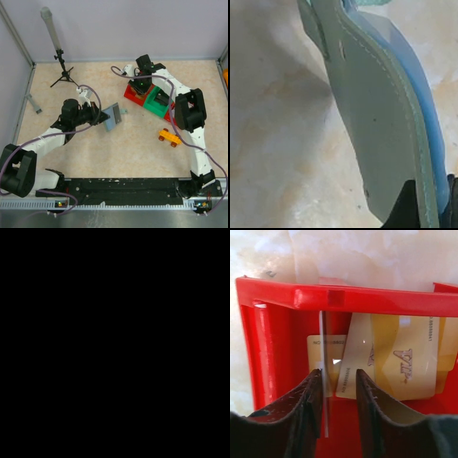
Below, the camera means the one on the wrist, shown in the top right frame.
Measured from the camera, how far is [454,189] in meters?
0.119

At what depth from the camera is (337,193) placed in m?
0.265

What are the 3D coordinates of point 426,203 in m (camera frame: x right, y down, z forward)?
(0.018, 0.019, 0.106)

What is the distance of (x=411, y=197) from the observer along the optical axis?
112 millimetres

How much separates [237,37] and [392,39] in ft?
0.427

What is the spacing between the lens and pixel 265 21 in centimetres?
26.4

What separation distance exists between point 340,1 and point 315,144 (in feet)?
0.379

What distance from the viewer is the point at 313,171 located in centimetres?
26.1

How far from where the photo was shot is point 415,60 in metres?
0.137

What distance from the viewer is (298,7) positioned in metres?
0.261

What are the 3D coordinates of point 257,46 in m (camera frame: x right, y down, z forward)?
(-0.040, -0.033, 0.259)

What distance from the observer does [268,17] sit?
0.871ft

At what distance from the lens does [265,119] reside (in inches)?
10.01

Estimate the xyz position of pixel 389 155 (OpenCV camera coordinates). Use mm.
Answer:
(13, 12, 146)
